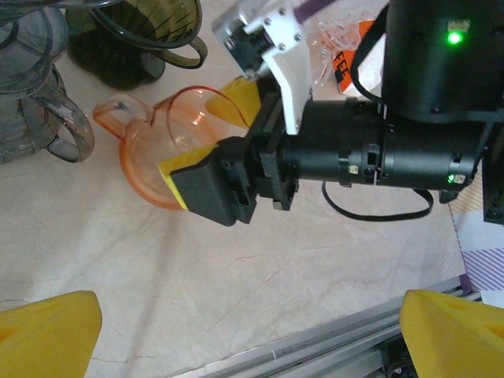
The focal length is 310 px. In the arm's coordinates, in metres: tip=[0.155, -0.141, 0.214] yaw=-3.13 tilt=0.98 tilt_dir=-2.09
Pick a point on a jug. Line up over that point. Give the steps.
Jug: pixel (156, 133)
Where the gripper would land: (95, 302)
Error right in the image ≈ 0.017 m
Error up in the image ≈ 0.134 m
Image right, in the arm's axes = (cos(yaw), sin(yaw)) = (cos(-3.13), sin(-3.13)) = (-1.000, -0.012)
Image up, in the arm's axes = (-sin(yaw), cos(yaw)) = (0.012, -1.000)
Move = error right · image right + error up · image up = 0.017 · (-1.000, -0.012) + 0.134 · (0.012, -1.000) = (-0.015, -0.134) m
Target = tip + move = (0.155, -0.141) + (-0.015, -0.134) = (0.140, -0.275) m
Distance to move = √((-0.015)² + (-0.134)²) = 0.135 m
Lined up to begin with (within 0.02 m)? 0.135 ≥ 0.02, so no
